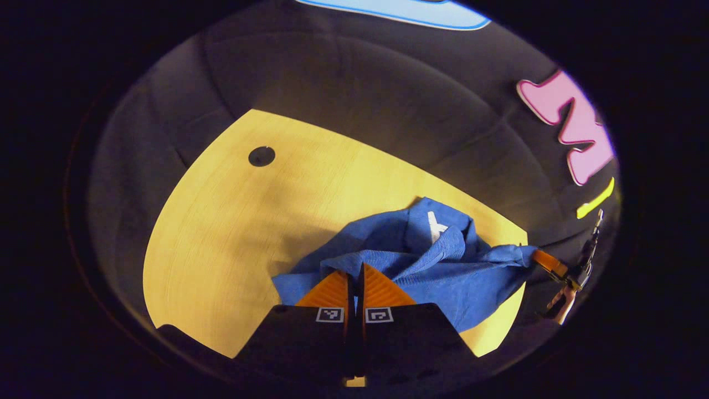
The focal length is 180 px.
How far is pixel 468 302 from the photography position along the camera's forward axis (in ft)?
0.921

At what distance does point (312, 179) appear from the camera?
0.339 m

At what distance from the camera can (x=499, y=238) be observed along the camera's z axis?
1.431 feet

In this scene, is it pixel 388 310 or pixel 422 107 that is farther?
pixel 422 107

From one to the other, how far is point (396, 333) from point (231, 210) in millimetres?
322

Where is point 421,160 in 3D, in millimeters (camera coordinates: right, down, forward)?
(156, -114, 386)

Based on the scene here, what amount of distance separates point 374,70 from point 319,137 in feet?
0.741

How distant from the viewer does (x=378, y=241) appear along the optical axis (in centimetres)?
31.0

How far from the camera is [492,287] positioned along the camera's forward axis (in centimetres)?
29.8

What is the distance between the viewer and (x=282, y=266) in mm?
253

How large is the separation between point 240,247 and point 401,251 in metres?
0.288

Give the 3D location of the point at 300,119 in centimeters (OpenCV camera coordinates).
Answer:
(-12.5, -21.8, 35.2)

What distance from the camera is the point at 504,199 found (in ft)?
1.321

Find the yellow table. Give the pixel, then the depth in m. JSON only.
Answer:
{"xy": [221, 232], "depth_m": 0.242}

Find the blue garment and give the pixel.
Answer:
(442, 266)

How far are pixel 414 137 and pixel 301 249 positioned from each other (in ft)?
1.058

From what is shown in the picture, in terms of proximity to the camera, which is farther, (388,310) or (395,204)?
(395,204)

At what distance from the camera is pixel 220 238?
237mm

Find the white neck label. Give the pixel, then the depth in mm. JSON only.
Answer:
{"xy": [434, 225], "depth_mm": 356}

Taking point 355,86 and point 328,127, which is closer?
point 355,86
